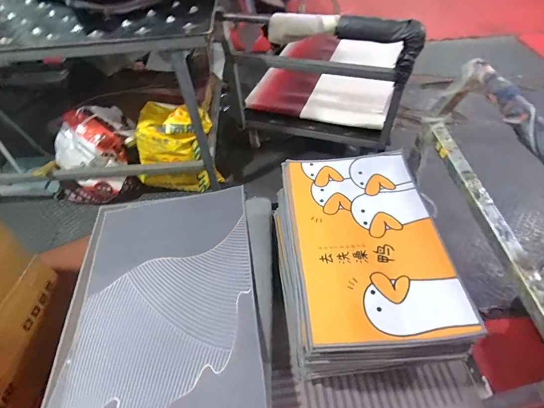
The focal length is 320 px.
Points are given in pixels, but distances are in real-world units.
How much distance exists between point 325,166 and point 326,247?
30.8 centimetres

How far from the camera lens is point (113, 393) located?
88.4 cm

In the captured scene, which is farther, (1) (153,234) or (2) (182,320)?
(1) (153,234)

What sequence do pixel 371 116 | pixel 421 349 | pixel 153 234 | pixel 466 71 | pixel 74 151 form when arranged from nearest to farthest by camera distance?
pixel 421 349
pixel 466 71
pixel 153 234
pixel 74 151
pixel 371 116

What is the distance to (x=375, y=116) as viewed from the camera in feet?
5.75

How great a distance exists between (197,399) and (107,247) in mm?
647

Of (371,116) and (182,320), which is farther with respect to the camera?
(371,116)

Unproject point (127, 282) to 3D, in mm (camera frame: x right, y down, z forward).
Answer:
(-497, 270, 1086)

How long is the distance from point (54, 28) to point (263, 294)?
1.30m

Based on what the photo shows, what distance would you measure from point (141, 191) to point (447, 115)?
5.011 ft

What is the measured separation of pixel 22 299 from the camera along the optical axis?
1.10 metres

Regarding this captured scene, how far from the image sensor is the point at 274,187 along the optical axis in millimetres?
1506

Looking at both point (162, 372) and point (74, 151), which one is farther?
point (74, 151)

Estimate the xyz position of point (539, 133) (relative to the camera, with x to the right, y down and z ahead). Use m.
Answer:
(0.581, -0.154, 0.685)

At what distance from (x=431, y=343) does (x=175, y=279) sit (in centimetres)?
79.5

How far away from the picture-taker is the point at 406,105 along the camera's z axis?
226.4cm

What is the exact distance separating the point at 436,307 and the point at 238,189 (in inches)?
32.84

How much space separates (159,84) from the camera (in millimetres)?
2039

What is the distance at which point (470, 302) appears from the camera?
28.32 inches

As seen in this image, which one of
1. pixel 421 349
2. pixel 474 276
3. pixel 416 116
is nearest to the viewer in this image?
pixel 421 349

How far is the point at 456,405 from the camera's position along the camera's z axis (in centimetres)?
86.7

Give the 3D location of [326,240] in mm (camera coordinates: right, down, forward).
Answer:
(150, 101, 876)

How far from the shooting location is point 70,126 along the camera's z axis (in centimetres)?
158.3
